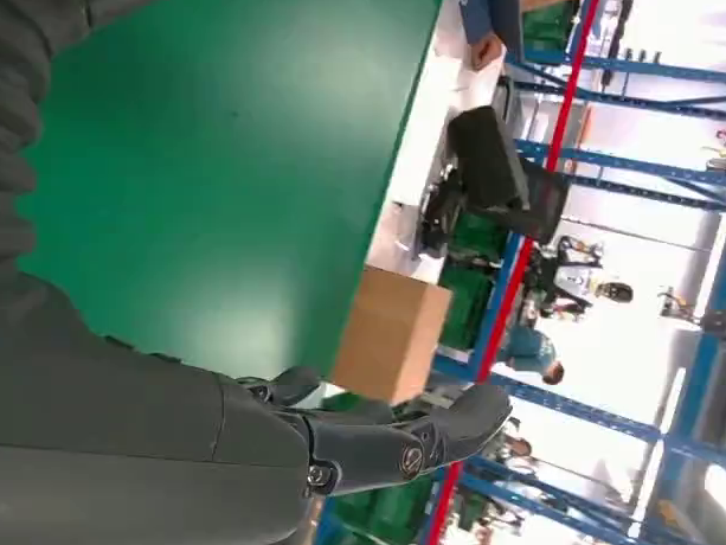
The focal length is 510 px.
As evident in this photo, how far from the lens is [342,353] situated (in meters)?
0.86

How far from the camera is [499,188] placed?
1.07m

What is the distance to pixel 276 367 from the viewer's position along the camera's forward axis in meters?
0.70

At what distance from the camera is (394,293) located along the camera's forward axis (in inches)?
33.31

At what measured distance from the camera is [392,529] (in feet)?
7.68

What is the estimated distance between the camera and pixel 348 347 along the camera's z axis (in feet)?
2.83

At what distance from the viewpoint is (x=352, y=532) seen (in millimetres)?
2449

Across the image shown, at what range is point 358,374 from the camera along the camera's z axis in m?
0.85
